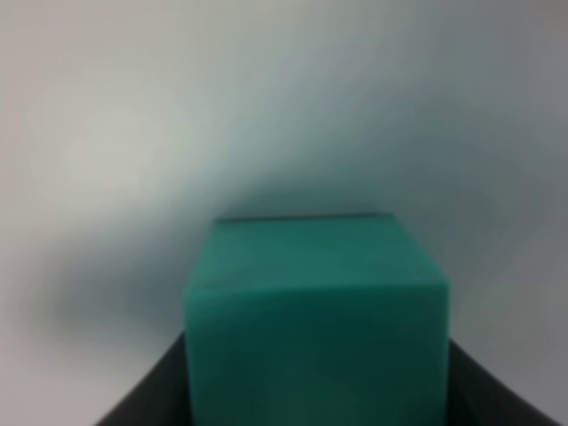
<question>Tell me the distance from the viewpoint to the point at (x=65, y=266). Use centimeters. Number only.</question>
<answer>13.9</answer>
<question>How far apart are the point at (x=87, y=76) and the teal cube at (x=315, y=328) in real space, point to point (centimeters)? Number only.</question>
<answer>7.9</answer>
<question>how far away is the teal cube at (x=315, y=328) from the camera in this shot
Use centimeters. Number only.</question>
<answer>9.6</answer>
